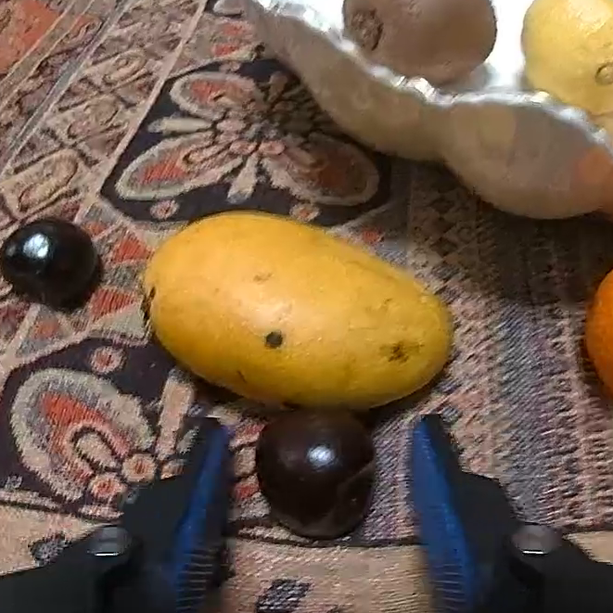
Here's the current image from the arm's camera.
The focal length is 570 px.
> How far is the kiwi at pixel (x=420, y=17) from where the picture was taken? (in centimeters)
Roughly 18.8 cm.
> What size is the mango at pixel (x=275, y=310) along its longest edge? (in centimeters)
7.3 cm, roughly.
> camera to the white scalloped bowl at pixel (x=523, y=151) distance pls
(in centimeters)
I'd say 12.2 cm.
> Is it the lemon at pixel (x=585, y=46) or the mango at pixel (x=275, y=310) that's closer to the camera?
I'd say the mango.
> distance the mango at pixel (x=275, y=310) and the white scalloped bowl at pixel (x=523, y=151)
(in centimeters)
Estimated: 6.6 cm.
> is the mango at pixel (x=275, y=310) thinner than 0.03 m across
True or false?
False
